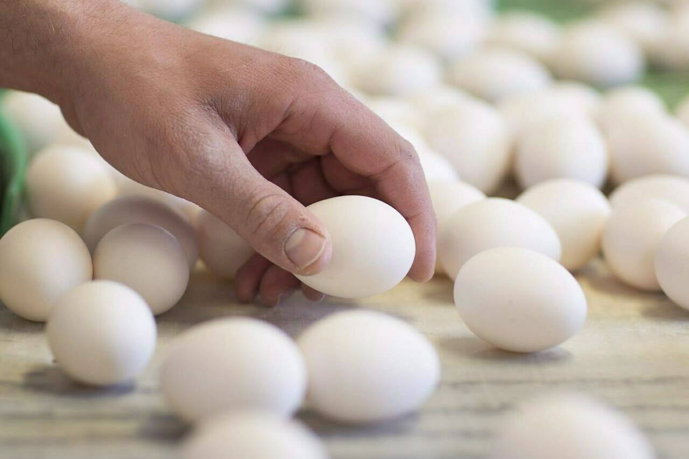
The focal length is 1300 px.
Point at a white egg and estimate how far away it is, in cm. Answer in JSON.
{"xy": [233, 370], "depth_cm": 50.8}
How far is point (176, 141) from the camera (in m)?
0.60
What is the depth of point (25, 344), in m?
0.61
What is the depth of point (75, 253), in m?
0.63
